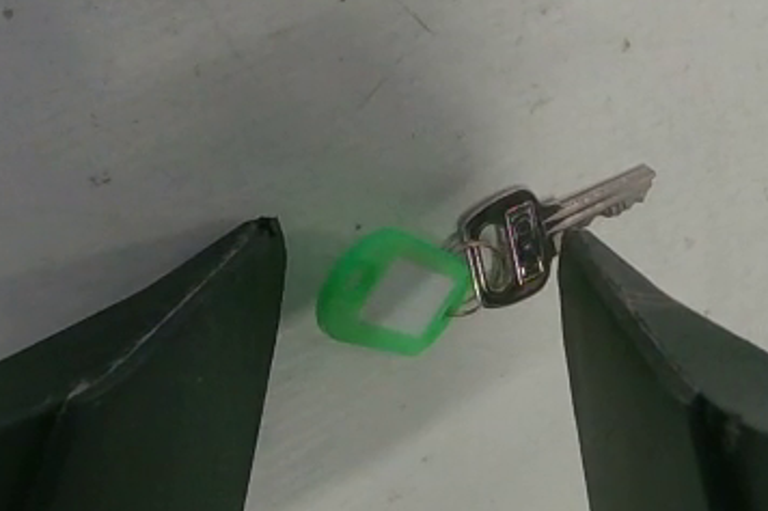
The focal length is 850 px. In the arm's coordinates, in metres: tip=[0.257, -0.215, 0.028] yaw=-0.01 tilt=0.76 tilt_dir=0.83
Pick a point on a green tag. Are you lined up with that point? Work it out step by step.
Green tag: at (393, 292)
Going straight down, the gripper lands at: (372, 209)
Gap right in the image ≈ 0.002 m
Gap up in the image ≈ -0.017 m
Image right, in the arm's axes = (cos(yaw), sin(yaw)) = (cos(-0.01), sin(-0.01)) = (1.000, -0.010)
Image up, in the arm's axes = (-sin(yaw), cos(yaw)) = (0.010, 1.000)
Move = gap right · image right + gap up · image up = 0.002 · (1.000, -0.010) + (-0.017) · (0.010, 1.000) = (0.002, -0.017) m
Target = tip + move = (0.257, -0.215) + (0.002, -0.017) = (0.259, -0.232) m
Length of the move = √(0.002² + (-0.017)²) = 0.017 m
Lined up (within 0.02 m)? 0.017 < 0.02, so yes
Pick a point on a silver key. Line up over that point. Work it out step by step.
Silver key: at (508, 233)
Going straight down, the gripper lands at: (372, 209)
Gap right in the image ≈ 0.030 m
Gap up in the image ≈ -0.012 m
Image right, in the arm's axes = (cos(yaw), sin(yaw)) = (cos(-0.01), sin(-0.01)) = (1.000, -0.010)
Image up, in the arm's axes = (-sin(yaw), cos(yaw)) = (0.010, 1.000)
Move = gap right · image right + gap up · image up = 0.030 · (1.000, -0.010) + (-0.012) · (0.010, 1.000) = (0.030, -0.012) m
Target = tip + move = (0.257, -0.215) + (0.030, -0.012) = (0.287, -0.227) m
Length of the move = √(0.030² + (-0.012)²) = 0.032 m
Lined up before the move (within 0.02 m)? 0.032 ≥ 0.02, so no
